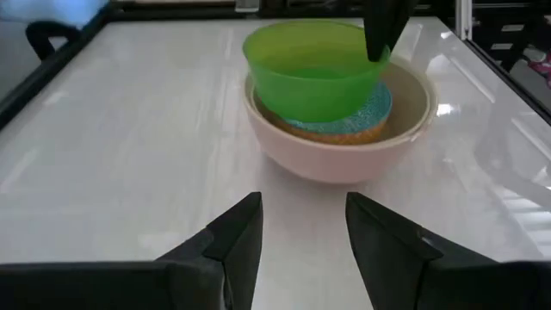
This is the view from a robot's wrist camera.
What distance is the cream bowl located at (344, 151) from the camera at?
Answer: ~0.222 m
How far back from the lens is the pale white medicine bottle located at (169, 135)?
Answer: I can't tell, because I don't see any pale white medicine bottle.
